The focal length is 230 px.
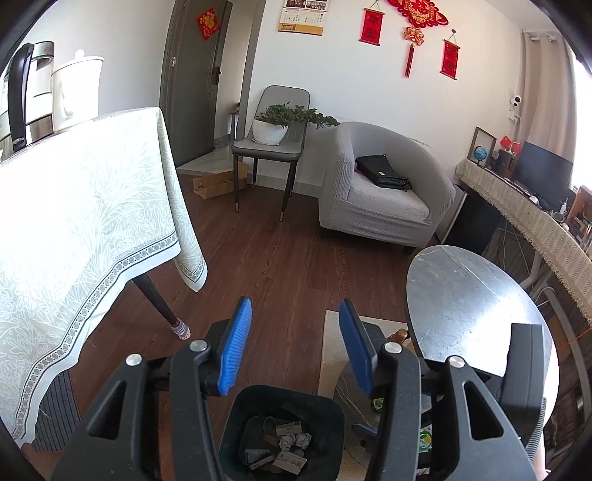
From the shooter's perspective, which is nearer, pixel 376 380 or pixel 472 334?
pixel 376 380

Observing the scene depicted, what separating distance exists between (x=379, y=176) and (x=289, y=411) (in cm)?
119.5

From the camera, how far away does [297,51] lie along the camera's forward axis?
3.814ft

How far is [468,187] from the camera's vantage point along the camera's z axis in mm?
1300

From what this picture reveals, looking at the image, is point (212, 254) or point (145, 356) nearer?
point (145, 356)

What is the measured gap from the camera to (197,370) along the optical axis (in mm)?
69

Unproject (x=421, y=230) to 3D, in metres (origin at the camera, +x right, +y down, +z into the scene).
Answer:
(0.716, -0.084, 1.132)

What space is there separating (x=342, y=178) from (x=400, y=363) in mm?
1039

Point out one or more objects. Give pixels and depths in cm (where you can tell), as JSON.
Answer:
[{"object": "pale tablecloth", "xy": [85, 222]}, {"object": "round grey table", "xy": [469, 303], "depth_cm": 31.1}, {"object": "plant", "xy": [269, 131], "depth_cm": 121.5}, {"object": "bin", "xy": [325, 406], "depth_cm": 39.8}, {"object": "armchair", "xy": [384, 195], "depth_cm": 108.5}]

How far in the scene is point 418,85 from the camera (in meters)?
1.137

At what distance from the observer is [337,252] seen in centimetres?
125.1

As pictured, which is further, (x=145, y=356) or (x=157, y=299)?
(x=145, y=356)

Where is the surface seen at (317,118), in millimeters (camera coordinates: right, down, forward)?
(146, -789, 1261)

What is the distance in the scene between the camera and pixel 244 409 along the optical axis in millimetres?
446

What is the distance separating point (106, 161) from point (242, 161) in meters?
1.607

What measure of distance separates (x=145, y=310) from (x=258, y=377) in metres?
0.516

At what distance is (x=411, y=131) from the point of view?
4.439 feet

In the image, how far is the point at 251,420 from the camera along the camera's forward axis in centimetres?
51.3
